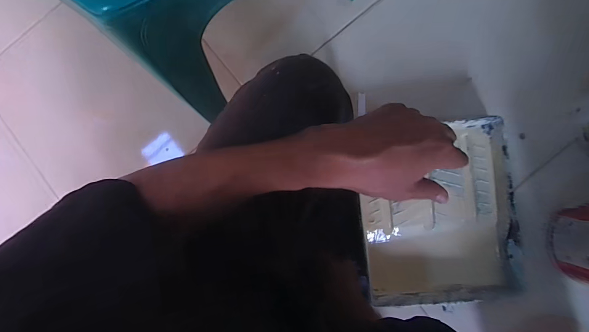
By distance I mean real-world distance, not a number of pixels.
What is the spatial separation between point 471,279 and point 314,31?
579 millimetres

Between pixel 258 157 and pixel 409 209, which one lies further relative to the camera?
pixel 409 209

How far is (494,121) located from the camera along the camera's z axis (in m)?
0.584

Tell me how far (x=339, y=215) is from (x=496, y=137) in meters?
0.332

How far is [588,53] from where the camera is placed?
0.597m

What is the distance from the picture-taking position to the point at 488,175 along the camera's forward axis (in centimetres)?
59.6

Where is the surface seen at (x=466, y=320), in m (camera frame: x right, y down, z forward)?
(0.309, 0.278, 0.558)

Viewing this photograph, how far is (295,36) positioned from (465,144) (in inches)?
16.04

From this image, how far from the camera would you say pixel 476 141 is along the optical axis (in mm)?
606

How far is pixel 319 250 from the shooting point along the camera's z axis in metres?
0.537

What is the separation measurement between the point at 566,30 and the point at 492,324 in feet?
2.049

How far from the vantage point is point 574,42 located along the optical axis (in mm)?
603

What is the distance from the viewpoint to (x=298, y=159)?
24.4 cm

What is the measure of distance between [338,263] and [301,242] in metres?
0.076

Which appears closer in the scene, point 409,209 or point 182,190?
point 182,190

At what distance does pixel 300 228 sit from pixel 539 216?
0.482 metres

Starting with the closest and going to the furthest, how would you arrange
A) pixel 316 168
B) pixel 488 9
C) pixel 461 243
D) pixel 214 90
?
pixel 316 168 < pixel 214 90 < pixel 461 243 < pixel 488 9

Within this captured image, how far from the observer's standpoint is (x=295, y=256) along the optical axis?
528 millimetres

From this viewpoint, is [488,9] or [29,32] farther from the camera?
[488,9]

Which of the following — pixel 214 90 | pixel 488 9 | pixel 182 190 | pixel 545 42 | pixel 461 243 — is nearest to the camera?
pixel 182 190

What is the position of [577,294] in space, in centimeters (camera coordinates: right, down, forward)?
(53.8, 24.4, 58.9)

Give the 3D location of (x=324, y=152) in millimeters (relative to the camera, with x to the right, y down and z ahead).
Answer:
(23, -10, 237)

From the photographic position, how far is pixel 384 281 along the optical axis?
2.017 feet
